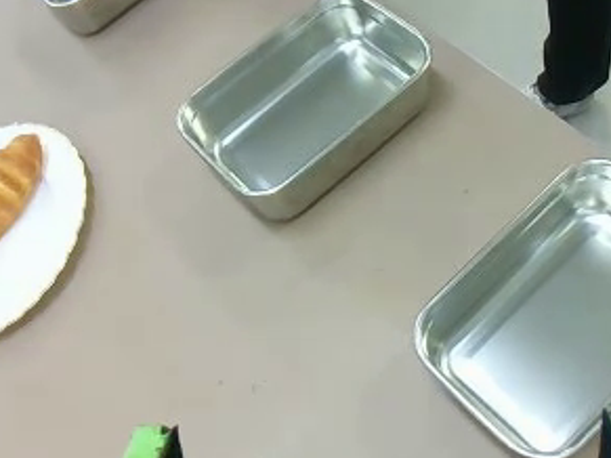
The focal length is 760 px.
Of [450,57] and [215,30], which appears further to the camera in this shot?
[215,30]

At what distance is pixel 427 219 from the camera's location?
54.4 centimetres

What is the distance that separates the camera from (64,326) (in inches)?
22.98

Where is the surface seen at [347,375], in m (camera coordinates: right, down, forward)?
(0.028, 0.098, 0.503)

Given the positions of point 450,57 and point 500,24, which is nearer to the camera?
point 450,57

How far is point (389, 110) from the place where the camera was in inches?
21.61

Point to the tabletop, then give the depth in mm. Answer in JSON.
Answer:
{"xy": [286, 339], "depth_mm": 529}

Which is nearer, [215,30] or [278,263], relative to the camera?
[278,263]

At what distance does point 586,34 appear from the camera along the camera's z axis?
4.140 feet

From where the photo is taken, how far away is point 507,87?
579 millimetres

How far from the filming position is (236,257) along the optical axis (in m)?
0.57

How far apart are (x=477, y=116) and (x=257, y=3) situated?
25.7 centimetres

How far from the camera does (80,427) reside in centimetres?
53.6

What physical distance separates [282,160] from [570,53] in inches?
36.17

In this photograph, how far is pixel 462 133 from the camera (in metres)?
0.57

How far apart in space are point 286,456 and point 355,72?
315mm

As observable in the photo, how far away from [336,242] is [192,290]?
0.378 feet

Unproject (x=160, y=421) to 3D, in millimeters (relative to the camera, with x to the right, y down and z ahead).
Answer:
(-104, 136, 522)
